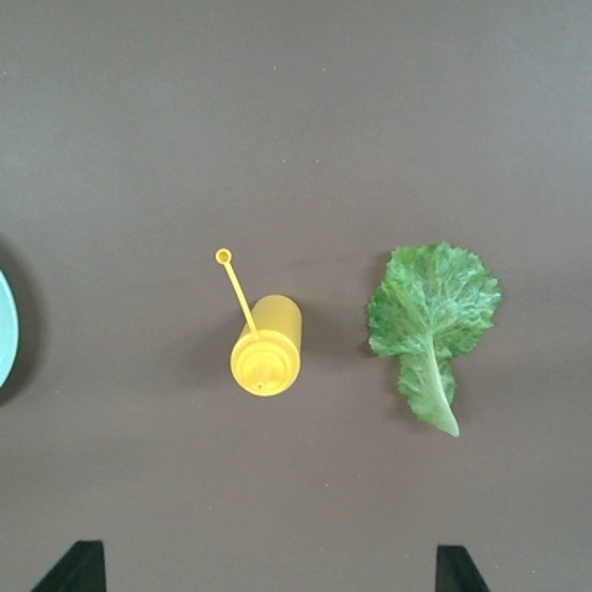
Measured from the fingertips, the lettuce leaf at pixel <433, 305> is 36.9 centimetres away.
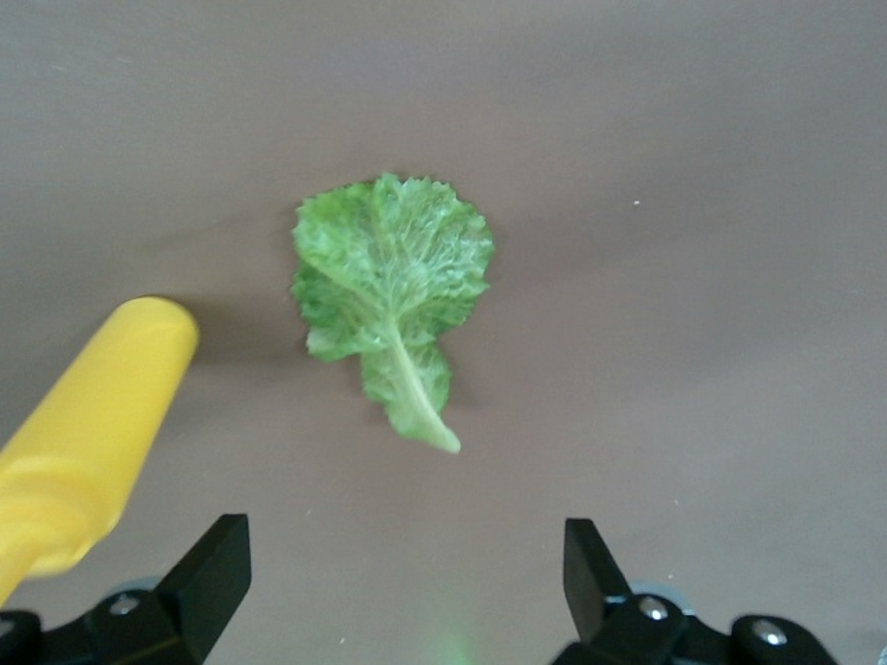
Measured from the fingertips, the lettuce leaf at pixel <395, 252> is 17.1 centimetres away.
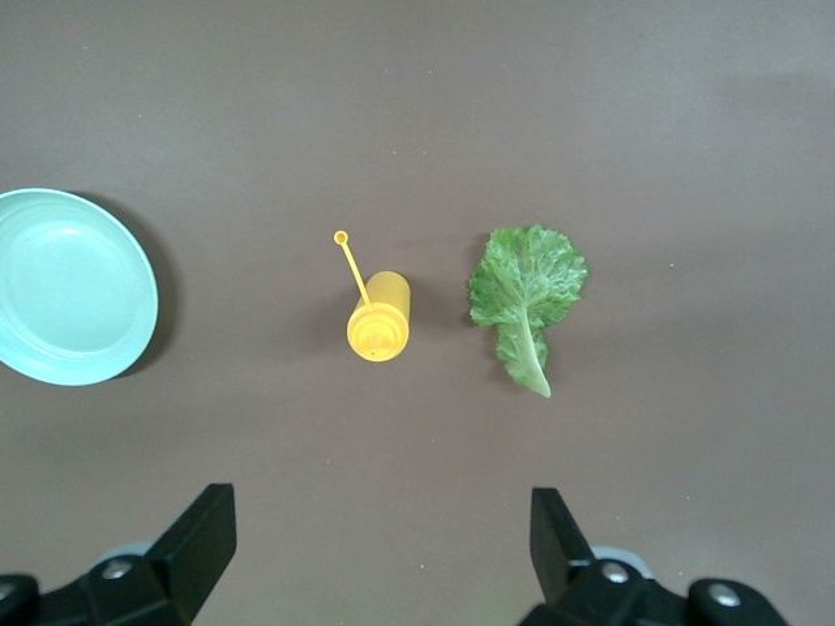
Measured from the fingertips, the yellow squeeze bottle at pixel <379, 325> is 21.6 centimetres away.
